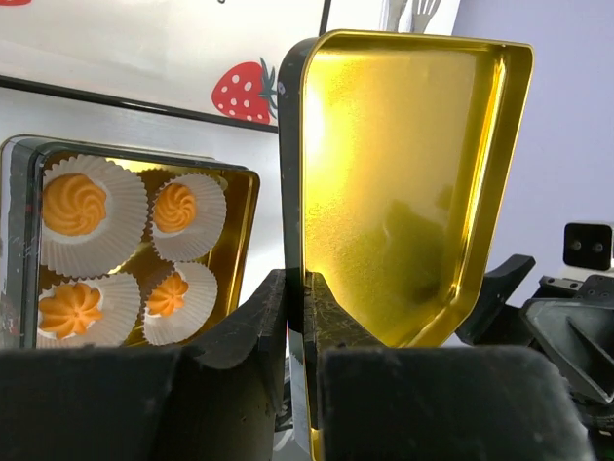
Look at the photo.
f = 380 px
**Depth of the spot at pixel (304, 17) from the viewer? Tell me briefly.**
About 38.5 cm from the camera.

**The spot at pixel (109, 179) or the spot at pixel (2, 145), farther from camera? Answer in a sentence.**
The spot at pixel (109, 179) lies farther out.

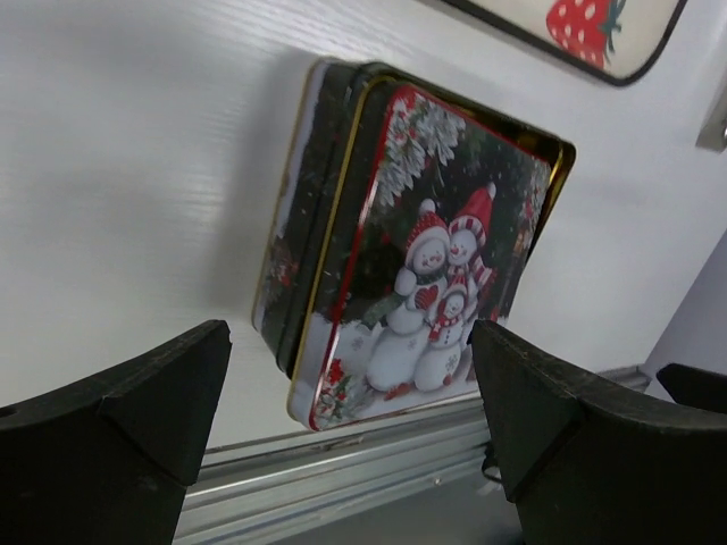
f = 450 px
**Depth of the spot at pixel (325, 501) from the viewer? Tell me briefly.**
About 41.8 cm from the camera.

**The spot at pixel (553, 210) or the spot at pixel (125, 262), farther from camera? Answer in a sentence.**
The spot at pixel (553, 210) lies farther out.

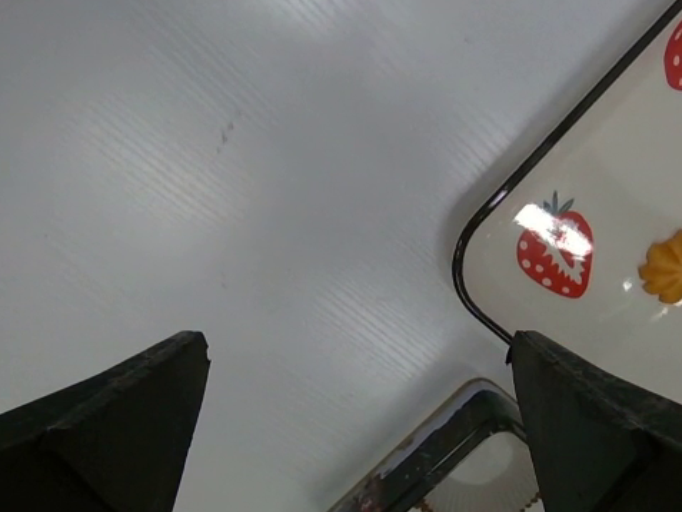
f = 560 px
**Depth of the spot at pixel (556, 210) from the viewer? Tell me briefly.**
About 31.8 cm from the camera.

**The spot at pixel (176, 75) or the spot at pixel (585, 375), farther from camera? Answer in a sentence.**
The spot at pixel (176, 75) lies farther out.

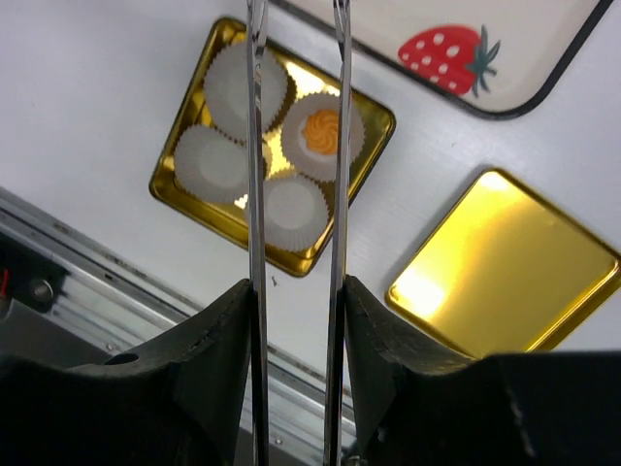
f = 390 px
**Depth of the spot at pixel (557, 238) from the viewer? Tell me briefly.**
About 36.6 cm from the camera.

